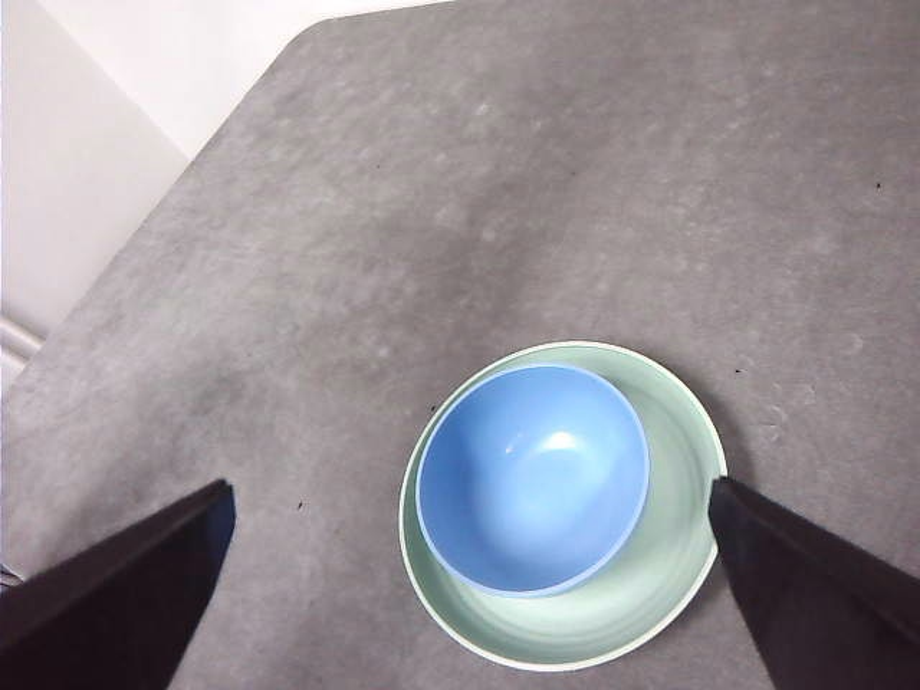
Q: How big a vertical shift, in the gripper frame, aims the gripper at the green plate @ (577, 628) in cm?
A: Jog 20.6 centimeters down.
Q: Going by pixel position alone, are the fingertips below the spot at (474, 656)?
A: No.
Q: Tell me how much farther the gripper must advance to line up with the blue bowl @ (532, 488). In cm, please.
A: Approx. 24.8 centimeters.
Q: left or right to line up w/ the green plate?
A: My answer: right.
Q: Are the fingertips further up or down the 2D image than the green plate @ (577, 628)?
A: The fingertips are further up in the 2D image.
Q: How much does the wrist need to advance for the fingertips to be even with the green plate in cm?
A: 17.4 centimeters from the fingertips.
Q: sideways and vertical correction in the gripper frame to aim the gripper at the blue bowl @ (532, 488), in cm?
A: It's 3.8 centimeters right and 16.4 centimeters down in the gripper's frame.
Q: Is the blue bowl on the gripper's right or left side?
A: My answer: right.
